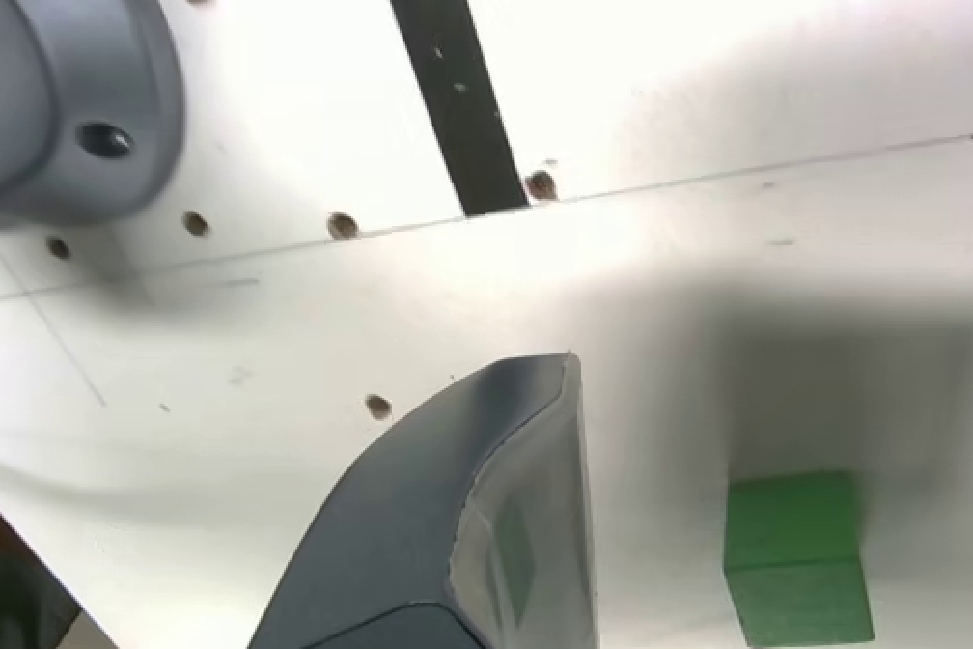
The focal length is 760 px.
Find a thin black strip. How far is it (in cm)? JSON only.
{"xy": [452, 85], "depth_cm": 19.7}
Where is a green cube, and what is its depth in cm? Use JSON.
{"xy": [796, 557], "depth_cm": 22.3}
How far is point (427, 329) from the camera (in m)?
0.245
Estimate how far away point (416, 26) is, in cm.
19.0
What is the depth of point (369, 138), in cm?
21.0
